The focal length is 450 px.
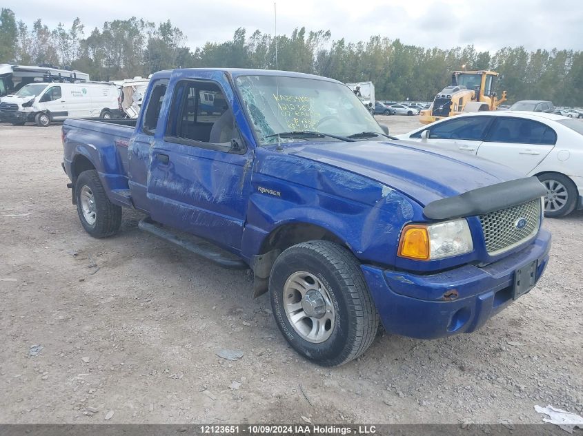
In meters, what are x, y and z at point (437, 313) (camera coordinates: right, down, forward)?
(0.82, 0.54, 2.51)

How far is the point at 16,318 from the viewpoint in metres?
3.66

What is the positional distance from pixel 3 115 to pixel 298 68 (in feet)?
107

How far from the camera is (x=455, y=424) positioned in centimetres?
258

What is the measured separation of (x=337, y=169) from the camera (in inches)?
112

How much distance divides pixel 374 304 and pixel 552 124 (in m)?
5.65

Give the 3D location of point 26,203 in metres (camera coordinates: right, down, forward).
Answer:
(-4.29, -0.23, 7.24)

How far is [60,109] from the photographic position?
74.4ft

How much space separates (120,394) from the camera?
9.07 feet

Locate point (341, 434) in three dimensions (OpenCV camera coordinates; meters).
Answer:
(0.28, 1.21, 2.50)

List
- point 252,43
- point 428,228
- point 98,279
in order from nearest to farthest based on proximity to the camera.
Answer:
point 428,228 → point 98,279 → point 252,43

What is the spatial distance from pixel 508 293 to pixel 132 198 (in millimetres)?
3697

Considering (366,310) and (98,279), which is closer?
(366,310)

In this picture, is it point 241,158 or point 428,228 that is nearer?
point 428,228

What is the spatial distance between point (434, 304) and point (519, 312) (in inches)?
73.2

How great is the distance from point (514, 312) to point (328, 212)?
2174 mm

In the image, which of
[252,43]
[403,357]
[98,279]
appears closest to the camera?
[403,357]

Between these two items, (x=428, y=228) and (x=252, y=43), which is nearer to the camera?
(x=428, y=228)

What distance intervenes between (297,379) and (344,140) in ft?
6.21

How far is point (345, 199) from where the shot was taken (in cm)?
274

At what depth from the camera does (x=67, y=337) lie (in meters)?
3.39

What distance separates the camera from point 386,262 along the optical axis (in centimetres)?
259

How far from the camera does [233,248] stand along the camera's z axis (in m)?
3.62
